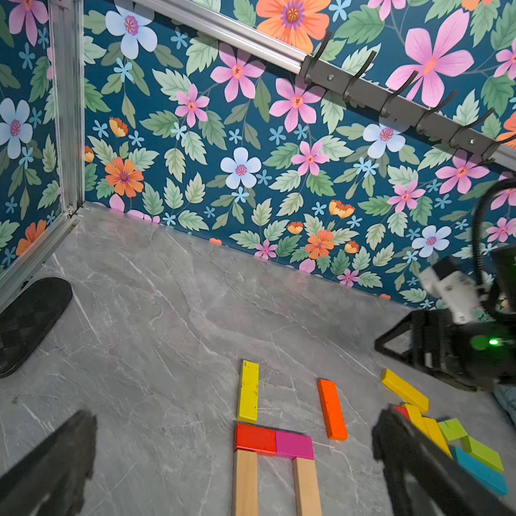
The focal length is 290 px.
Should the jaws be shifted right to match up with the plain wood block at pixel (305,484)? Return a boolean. true
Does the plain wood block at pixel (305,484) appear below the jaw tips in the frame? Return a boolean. true
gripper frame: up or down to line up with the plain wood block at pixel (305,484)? down
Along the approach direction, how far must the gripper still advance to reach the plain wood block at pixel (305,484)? 157 millimeters
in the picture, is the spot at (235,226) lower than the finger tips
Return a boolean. false
